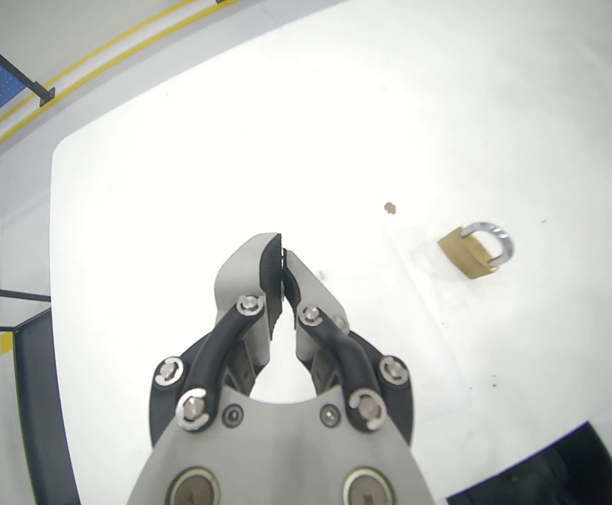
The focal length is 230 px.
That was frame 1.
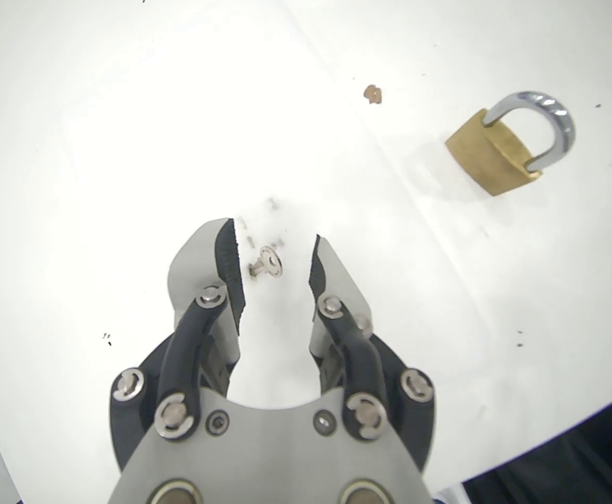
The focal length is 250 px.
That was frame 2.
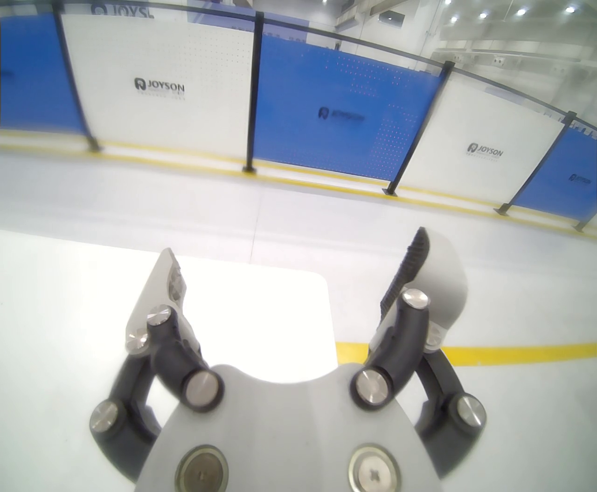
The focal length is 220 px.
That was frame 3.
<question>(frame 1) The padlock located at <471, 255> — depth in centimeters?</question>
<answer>18.2</answer>
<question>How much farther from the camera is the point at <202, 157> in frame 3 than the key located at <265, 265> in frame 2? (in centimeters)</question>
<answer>192.5</answer>
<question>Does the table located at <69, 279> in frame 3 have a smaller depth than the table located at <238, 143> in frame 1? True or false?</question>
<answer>False</answer>
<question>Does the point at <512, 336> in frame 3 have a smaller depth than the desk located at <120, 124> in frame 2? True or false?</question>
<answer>False</answer>
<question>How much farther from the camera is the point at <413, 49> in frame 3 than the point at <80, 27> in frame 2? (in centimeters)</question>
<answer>158.6</answer>
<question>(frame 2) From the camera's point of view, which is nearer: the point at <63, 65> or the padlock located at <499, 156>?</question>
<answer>padlock located at <499, 156></answer>
